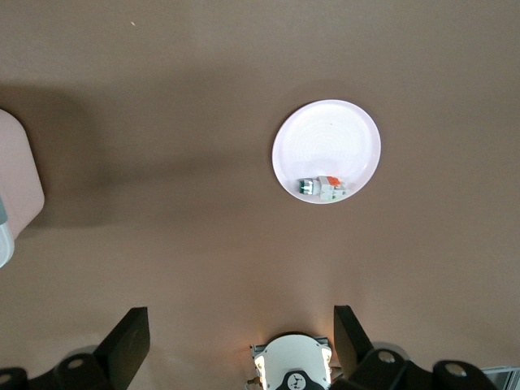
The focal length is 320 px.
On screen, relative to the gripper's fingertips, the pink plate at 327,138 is higher.
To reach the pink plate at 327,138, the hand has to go right.
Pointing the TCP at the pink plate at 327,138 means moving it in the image up.
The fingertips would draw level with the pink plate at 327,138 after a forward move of 39 cm.
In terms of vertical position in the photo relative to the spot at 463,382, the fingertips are further up.
